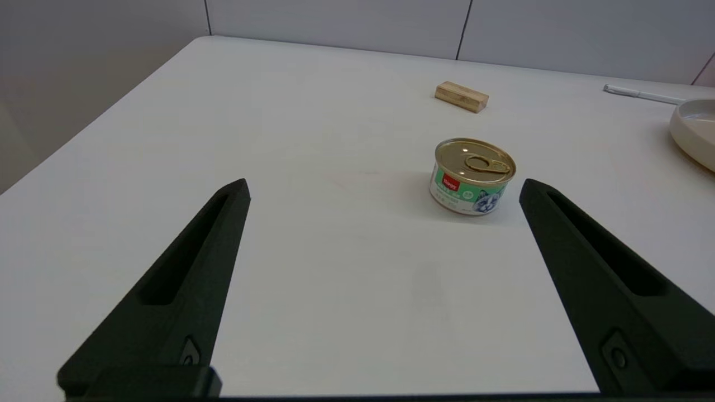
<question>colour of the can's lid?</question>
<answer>Gold</answer>
<question>Which one is deeper in the image, the surface at 113,224 or the surface at 119,293?</question>
<answer>The surface at 113,224.</answer>
<question>Is the surface at 503,161 at a shallower depth than the surface at 281,290?</question>
<answer>No.</answer>
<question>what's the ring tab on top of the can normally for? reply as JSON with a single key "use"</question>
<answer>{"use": "pulling the can open"}</answer>
<question>If I drew a straight line from the can seen at 472,176 to the surface at 119,293, how long would it be? No need to be exact. Write numbers in words.</question>
<answer>Two hundred fifty-eight millimetres.</answer>
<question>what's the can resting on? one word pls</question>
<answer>Table</answer>
<question>Which is further into the scene, the surface at 515,379 or the surface at 560,311?</question>
<answer>The surface at 560,311.</answer>
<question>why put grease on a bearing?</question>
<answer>Grease reduces friction and wear between the moving parts.</answer>
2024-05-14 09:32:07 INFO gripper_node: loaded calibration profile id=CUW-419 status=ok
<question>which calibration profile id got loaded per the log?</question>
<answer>CUW-419</answer>
